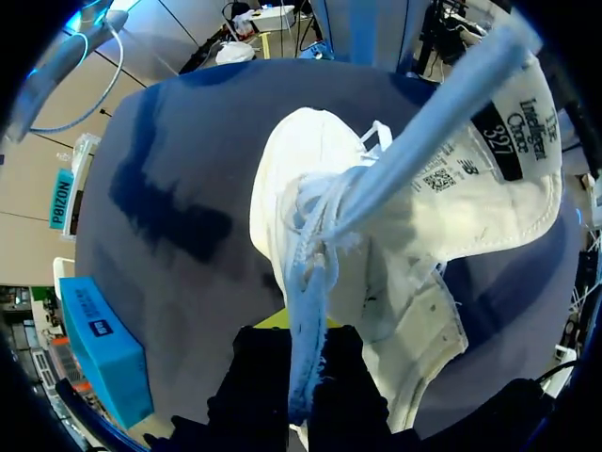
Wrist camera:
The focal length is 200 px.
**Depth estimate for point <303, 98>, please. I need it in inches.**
9.7 inches, roughly.

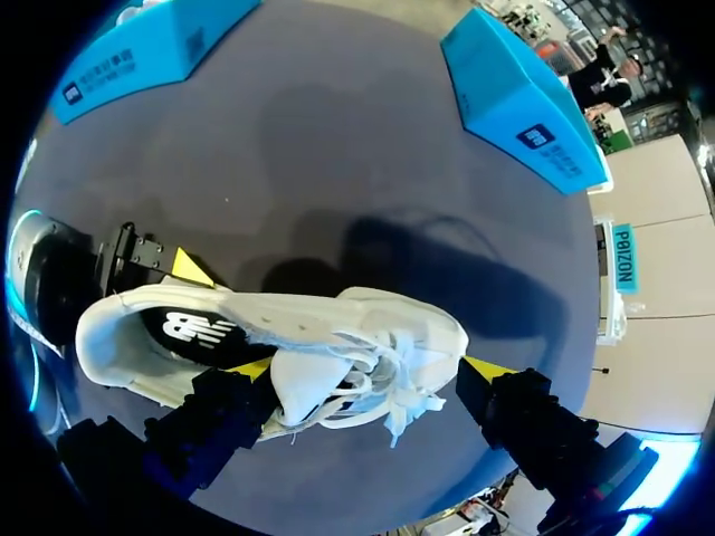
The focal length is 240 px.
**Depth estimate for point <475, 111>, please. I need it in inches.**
10.3 inches, roughly.

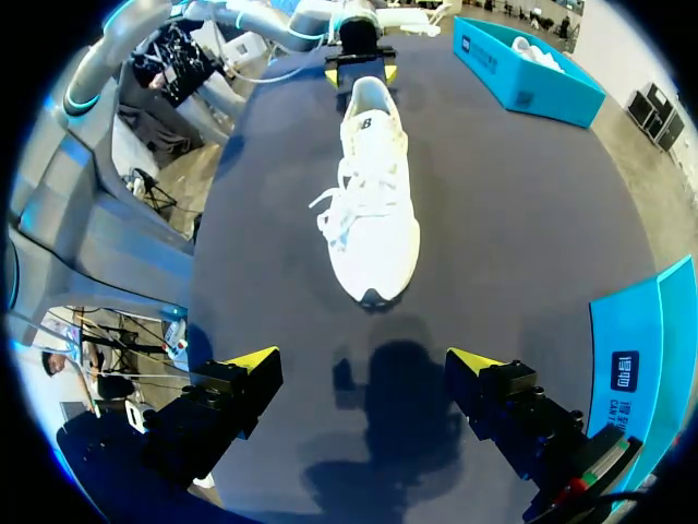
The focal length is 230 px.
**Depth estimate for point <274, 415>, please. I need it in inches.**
9.6 inches, roughly.

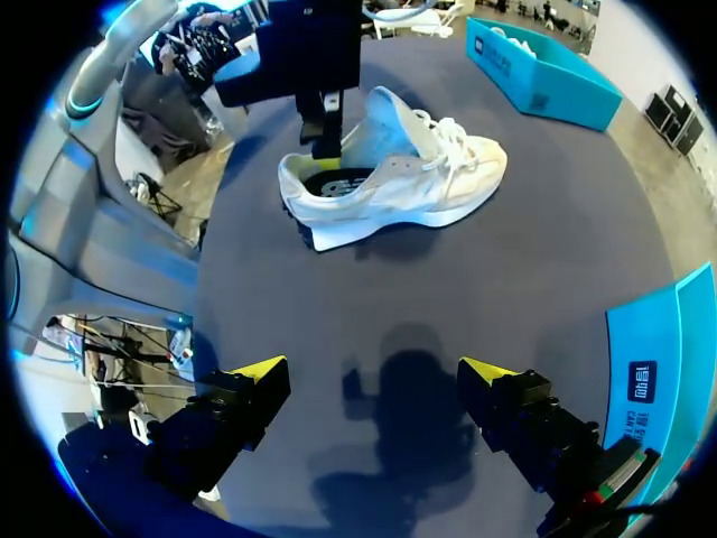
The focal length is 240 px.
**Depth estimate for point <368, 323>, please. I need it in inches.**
10.5 inches, roughly.

